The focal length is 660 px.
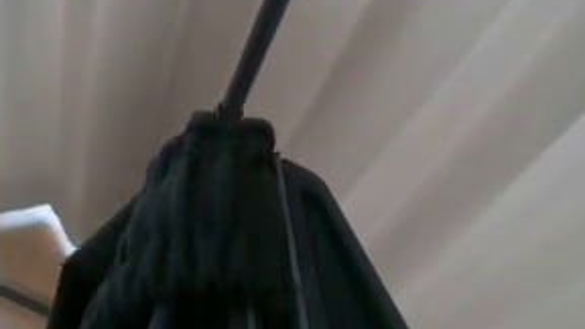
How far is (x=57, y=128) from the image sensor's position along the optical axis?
3.796ft

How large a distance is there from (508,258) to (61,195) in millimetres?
819

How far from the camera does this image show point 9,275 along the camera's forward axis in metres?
1.308

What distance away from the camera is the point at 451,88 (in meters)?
0.830

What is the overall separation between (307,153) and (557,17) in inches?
15.66

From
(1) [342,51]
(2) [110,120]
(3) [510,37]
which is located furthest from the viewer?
(2) [110,120]

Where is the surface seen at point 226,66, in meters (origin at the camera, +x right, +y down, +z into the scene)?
(-0.091, -0.134, 0.910)

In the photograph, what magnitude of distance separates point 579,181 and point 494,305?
33.1cm

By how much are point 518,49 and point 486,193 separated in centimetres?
23.2

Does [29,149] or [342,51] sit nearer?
[342,51]

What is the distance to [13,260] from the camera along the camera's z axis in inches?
52.28

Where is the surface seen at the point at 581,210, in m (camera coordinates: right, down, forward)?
(0.374, 0.062, 0.913)

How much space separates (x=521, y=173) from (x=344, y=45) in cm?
27.8

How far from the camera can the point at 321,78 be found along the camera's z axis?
36.94 inches

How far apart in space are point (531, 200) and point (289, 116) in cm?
34.8

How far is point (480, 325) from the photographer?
3.891 feet

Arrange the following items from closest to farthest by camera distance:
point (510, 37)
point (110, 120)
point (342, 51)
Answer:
point (510, 37)
point (342, 51)
point (110, 120)

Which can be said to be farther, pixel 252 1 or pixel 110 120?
pixel 110 120

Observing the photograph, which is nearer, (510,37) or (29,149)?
(510,37)

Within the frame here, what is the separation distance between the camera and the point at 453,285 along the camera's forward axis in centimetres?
111.0

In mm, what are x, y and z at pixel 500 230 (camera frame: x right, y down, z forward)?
(291, 95, 976)

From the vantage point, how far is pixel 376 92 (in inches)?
34.76

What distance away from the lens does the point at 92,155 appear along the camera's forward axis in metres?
1.120
